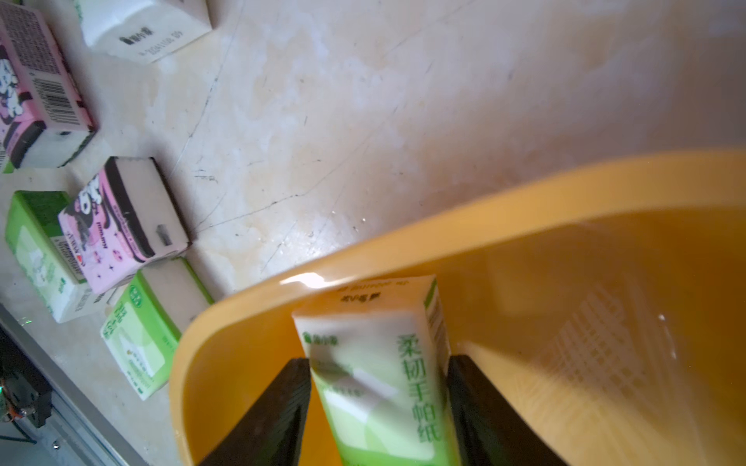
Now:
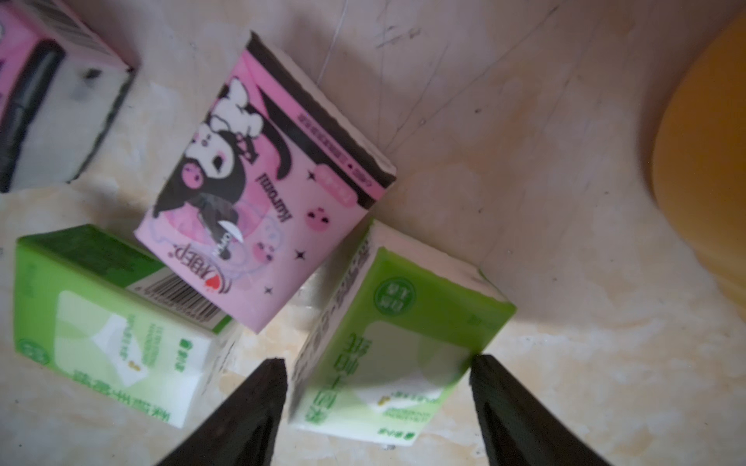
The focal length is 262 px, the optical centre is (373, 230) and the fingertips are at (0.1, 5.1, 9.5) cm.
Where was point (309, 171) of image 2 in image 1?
[115, 232]
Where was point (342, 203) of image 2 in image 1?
[126, 254]
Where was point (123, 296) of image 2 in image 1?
[45, 241]
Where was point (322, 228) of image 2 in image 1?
[119, 260]
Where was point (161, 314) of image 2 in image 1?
[58, 260]
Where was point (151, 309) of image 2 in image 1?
[54, 255]
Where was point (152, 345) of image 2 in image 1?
[50, 273]
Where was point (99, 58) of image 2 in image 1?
[69, 127]
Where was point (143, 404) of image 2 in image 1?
[44, 299]
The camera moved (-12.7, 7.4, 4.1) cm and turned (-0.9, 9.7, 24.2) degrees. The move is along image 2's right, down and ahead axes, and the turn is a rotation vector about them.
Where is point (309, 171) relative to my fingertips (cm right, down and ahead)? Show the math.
In image 1: (115, 232)
Lens distortion: small
With the camera's turn undone = (115, 232) rotated by (0.9, -9.7, -24.2) degrees = (41, 366)
Parallax in x = 41 - 309 = -268 px
Pixels from centre = 41 - 373 = -332 px
Depth = (focal length * move right - pixels from centre * move ahead) / parallax = (262 * (-12.7) - (-332) * 4.1) / (-268) = (-3327.4 - (-1361.2)) / (-268) = -1966.2 / (-268) = 7.3 cm
Right of the camera: about -1.8 cm
Down from the camera: about -1.5 cm
From the fingertips = (right, down, depth) - fingertips = (-1.8, -1.5, 7.3) - (0.1, 5.1, 9.5) = (-1.9, -6.6, -2.2) cm
Between the fingers? no
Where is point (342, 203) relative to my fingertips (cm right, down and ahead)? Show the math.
In image 1: (126, 254)
Lens distortion: small
With the camera's turn undone = (126, 254) rotated by (0.9, -9.7, -24.2) degrees = (68, 383)
Parallax in x = 68 - 342 = -274 px
Pixels from centre = 68 - 373 = -305 px
Depth = (focal length * move right - pixels from centre * move ahead) / parallax = (262 * (-12.7) - (-305) * 4.1) / (-274) = (-3327.4 - (-1250.5)) / (-274) = -2076.9 / (-274) = 7.6 cm
Right of the camera = (x - centre x) * depth / focal length = (342 - 373) * 7.6 / 262 = -0.9 cm
Down from the camera = (y - centre y) * depth / focal length = (203 - 230) * 7.6 / 262 = -0.8 cm
From the fingertips = (right, down, depth) - fingertips = (-0.9, -0.8, 7.6) - (0.1, 5.1, 9.5) = (-1.0, -5.9, -1.9) cm
Between the fingers? no
